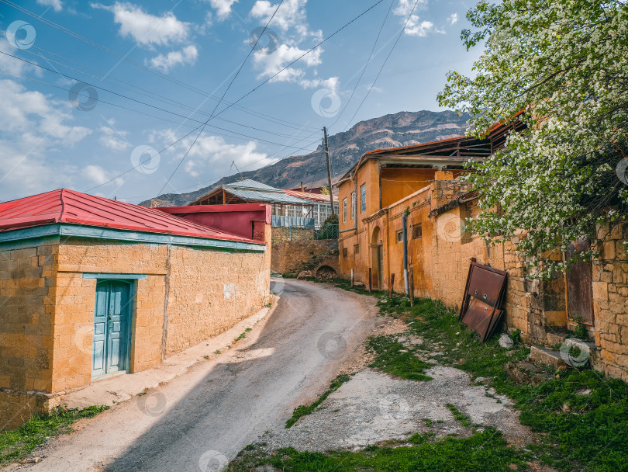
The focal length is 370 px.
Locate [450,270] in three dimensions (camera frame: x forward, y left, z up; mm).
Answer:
(10781, -3932, -997)

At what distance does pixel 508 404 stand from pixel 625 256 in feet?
8.26

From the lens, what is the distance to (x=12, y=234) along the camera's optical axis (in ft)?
25.7

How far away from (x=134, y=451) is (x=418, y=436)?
4.22 metres

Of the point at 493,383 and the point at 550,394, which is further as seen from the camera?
the point at 493,383

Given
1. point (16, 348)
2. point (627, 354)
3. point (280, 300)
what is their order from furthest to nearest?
point (280, 300) → point (16, 348) → point (627, 354)

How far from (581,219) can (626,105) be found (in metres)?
1.30

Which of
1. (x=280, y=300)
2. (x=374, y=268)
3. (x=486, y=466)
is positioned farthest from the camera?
(x=374, y=268)

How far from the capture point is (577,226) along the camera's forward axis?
4.62 m

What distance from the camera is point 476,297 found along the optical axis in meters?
8.82

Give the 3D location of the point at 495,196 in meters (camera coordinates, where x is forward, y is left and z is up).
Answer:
(4.98, -2.42, 0.53)

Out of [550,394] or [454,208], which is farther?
[454,208]

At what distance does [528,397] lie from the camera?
530 centimetres

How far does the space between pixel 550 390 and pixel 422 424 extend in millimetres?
1848

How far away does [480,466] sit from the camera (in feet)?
12.7

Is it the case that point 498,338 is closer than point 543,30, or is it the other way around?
point 543,30

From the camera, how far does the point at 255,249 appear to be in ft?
42.8

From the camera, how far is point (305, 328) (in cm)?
1197

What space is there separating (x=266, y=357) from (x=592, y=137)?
8.33 metres

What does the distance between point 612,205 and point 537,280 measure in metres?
2.19

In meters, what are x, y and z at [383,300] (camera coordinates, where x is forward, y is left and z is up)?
(15.21, -2.83, -2.61)

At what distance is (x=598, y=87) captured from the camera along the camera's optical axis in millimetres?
3824

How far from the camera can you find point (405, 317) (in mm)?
11742
